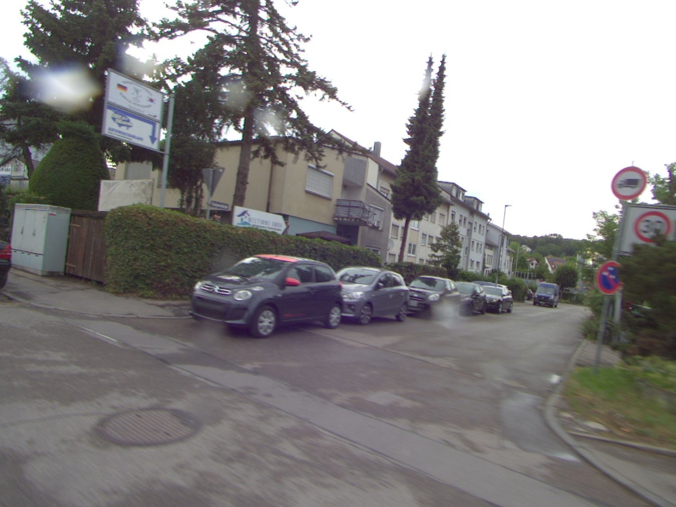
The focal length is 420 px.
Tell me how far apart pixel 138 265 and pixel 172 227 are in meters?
1.11

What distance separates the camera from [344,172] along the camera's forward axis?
23.5m

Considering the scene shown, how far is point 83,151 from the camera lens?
42.7 feet

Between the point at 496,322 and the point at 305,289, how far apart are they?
11212 mm

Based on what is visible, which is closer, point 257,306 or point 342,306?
point 257,306

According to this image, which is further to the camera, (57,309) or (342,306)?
(342,306)

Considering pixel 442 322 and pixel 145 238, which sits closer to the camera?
pixel 145 238

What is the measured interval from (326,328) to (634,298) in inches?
227

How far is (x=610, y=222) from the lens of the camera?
24.6 m

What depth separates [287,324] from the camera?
9.04m

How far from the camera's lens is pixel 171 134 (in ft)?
38.0

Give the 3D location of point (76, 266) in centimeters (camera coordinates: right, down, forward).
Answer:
(-659, 32, 1083)

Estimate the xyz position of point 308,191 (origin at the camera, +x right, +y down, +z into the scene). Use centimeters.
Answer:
(-145, -296, 2097)

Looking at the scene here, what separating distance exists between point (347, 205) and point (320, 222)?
1.88m

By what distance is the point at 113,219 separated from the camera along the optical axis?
9.57 meters

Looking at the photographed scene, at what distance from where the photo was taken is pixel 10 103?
17.0 m

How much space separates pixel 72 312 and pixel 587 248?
2773 centimetres

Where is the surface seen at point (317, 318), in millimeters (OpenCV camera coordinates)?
(-433, 1351, 8926)

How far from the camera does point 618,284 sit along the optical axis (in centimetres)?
711

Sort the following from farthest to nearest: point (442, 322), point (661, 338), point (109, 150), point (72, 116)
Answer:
1. point (109, 150)
2. point (72, 116)
3. point (442, 322)
4. point (661, 338)

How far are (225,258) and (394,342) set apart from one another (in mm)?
4739

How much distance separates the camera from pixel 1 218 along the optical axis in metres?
14.0

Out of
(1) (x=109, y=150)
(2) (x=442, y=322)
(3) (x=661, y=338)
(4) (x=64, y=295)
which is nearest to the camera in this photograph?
(3) (x=661, y=338)
